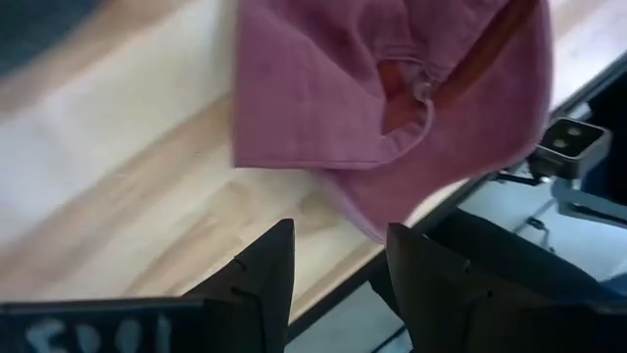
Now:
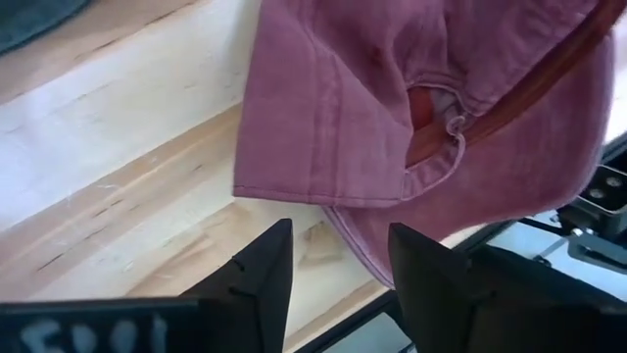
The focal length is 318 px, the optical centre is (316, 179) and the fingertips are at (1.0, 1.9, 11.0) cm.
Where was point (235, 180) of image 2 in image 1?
[232, 154]
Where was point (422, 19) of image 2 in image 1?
[381, 0]
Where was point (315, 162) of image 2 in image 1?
[300, 133]
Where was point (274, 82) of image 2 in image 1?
[258, 66]
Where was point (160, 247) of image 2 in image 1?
[170, 227]
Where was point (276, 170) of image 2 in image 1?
[267, 142]
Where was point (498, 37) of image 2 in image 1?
[450, 8]
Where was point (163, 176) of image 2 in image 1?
[167, 163]
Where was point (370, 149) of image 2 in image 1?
[348, 119]
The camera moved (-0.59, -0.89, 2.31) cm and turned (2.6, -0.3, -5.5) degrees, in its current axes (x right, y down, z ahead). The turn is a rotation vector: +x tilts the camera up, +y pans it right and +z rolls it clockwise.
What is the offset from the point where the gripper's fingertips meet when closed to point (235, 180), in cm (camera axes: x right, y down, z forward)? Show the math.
Match in image 1: (232, 154)
Lens distortion: small
Without the rotation = (232, 154) rotated by (-2.6, 0.3, 5.5) degrees = (236, 161)
Disparity in y = 161 - 180 = -19 px
Pixels from centre = 161 - 179 = -18 px
Depth = (focal length * move down - pixels from centre * move ahead) / disparity = (318 * (-0.89) - (-18) * 2.31) / (-19) = (-283.02 - (-41.58)) / (-19) = -241.44 / (-19) = 12.7 cm
Right of the camera = (x - centre x) * depth / focal length = (235 - 316) * 12.7 / 318 = -3.2 cm
Down from the camera = (y - centre y) * depth / focal length = (180 - 179) * 12.7 / 318 = 0.0 cm
From the fingertips = (right, down, depth) - fingertips = (-3.2, 0.0, 12.7) - (1.0, 1.9, 11.0) = (-4.2, -1.9, 1.7) cm
Would closing now pinch that exact spot? no
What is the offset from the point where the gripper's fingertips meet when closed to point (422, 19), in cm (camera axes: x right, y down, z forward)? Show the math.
Match in image 1: (381, 0)
Lens distortion: small
Without the rotation = (381, 0) rotated by (-2.6, 0.3, 5.5) degrees = (397, 25)
Disparity in x = 397 - 422 = -25 px
Pixels from centre = 397 - 316 = 81 px
Depth = (focal length * move right - pixels from centre * move ahead) / disparity = (318 * (-0.59) - 81 * 2.31) / (-25) = (-187.62 - 187.11) / (-25) = -374.73 / (-25) = 15.0 cm
Right of the camera = (x - centre x) * depth / focal length = (422 - 316) * 15.0 / 318 = 5.0 cm
Down from the camera = (y - centre y) * depth / focal length = (19 - 179) * 15.0 / 318 = -7.5 cm
From the fingertips = (right, down, depth) - fingertips = (5.0, -7.5, 15.0) - (1.0, 1.9, 11.0) = (4.0, -9.4, 4.0) cm
Would closing now pinch that exact spot? no
